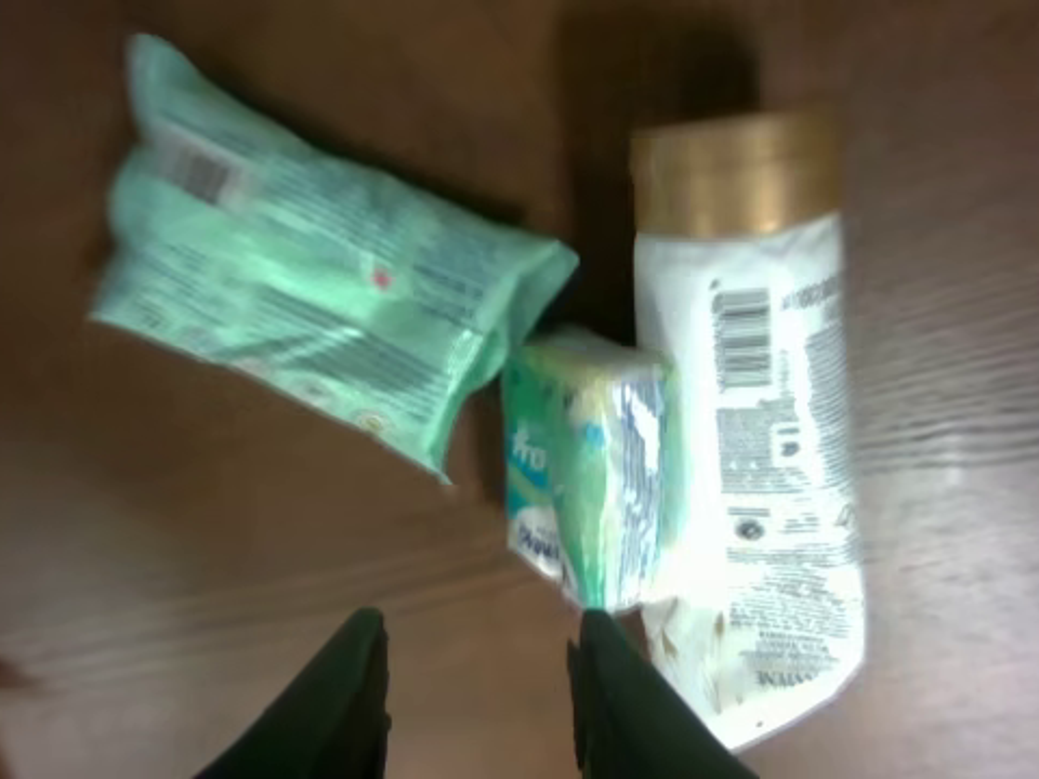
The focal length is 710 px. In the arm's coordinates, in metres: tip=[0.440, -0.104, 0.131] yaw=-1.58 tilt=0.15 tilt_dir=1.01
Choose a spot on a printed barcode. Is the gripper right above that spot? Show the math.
Printed barcode: pixel (739, 304)
Going straight down, the gripper lands at: (528, 378)
Gap right in the picture ≈ 0.052 m
Gap up in the picture ≈ 0.025 m
Picture right, in the arm's axes = (cos(yaw), sin(yaw)) = (cos(-1.58), sin(-1.58)) = (-0.009, -1.000)
Picture up, in the arm's axes = (-sin(yaw), cos(yaw)) = (1.000, -0.009)
Move = gap right × picture right + gap up × picture up = 0.052 × (-0.009, -1.000) + 0.025 × (1.000, -0.009) = (0.025, -0.052) m
Target = tip + move = (0.440, -0.104) + (0.025, -0.052) = (0.465, -0.156) m
Distance to move = √(0.025² + (-0.052)²) = 0.058 m
Lined up (within 0.02 m)? 0.058 ≥ 0.02, so no
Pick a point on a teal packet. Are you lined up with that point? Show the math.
Teal packet: pixel (585, 388)
Going straight down, the gripper lands at: (528, 378)
Gap right in the picture ≈ 0.015 m
Gap up in the picture ≈ 0.003 m
Picture right, in the arm's axes = (cos(yaw), sin(yaw)) = (cos(-1.58), sin(-1.58)) = (-0.009, -1.000)
Picture up, in the arm's axes = (-sin(yaw), cos(yaw)) = (1.000, -0.009)
Move = gap right × picture right + gap up × picture up = 0.015 × (-0.009, -1.000) + 0.003 × (1.000, -0.009) = (0.003, -0.015) m
Target = tip + move = (0.440, -0.104) + (0.003, -0.015) = (0.443, -0.119) m
Distance to move = √(0.003² + (-0.015)²) = 0.015 m
Lined up (within 0.02 m)? 0.015 < 0.02, so yes
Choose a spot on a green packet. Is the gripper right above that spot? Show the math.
Green packet: pixel (301, 271)
Going straight down, the gripper lands at: (528, 378)
Gap right in the picture ≈ -0.063 m
Gap up in the picture ≈ 0.028 m
Picture right, in the arm's axes = (cos(yaw), sin(yaw)) = (cos(-1.58), sin(-1.58)) = (-0.009, -1.000)
Picture up, in the arm's axes = (-sin(yaw), cos(yaw)) = (1.000, -0.009)
Move = gap right × picture right + gap up × picture up = -0.063 × (-0.009, -1.000) + 0.028 × (1.000, -0.009) = (0.029, 0.063) m
Target = tip + move = (0.440, -0.104) + (0.029, 0.063) = (0.469, -0.041) m
Distance to move = √(0.029² + 0.063²) = 0.069 m
Lined up (within 0.02 m)? 0.069 ≥ 0.02, so no
